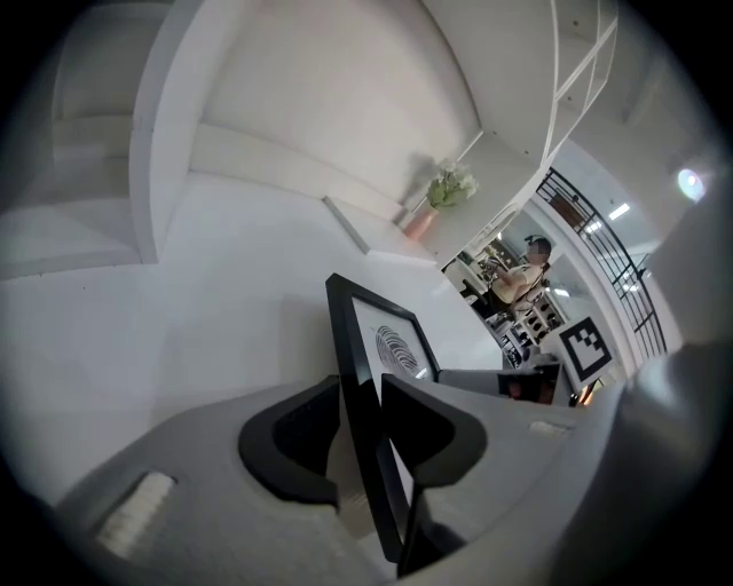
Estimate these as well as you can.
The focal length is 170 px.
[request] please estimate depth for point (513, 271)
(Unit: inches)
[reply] about 52.7 in
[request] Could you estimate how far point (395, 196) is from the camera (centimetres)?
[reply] about 53.3 cm
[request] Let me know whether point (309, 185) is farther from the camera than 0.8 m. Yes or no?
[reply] no
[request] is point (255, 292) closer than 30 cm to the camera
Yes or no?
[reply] yes
